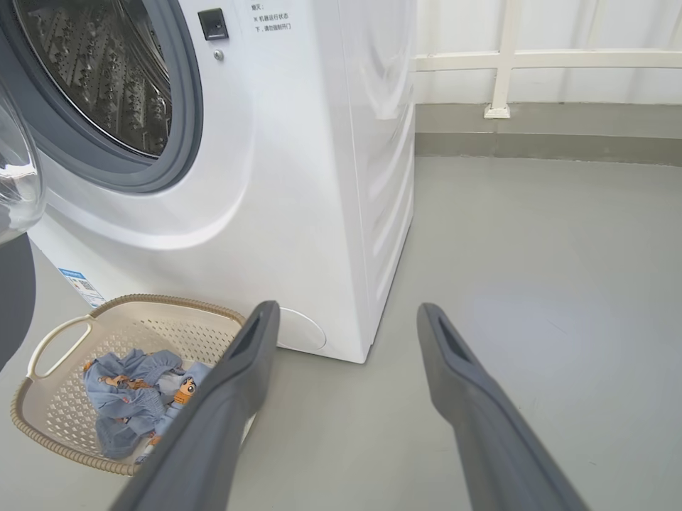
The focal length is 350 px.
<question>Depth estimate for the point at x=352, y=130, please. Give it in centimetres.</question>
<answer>32.2 cm</answer>
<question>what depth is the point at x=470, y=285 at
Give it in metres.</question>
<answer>0.606 m</answer>
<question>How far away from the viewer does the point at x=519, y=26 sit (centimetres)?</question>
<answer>83.8 cm</answer>
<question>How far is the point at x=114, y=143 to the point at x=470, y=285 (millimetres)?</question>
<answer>587 mm</answer>
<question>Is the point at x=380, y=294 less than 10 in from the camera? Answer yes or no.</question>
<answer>no</answer>
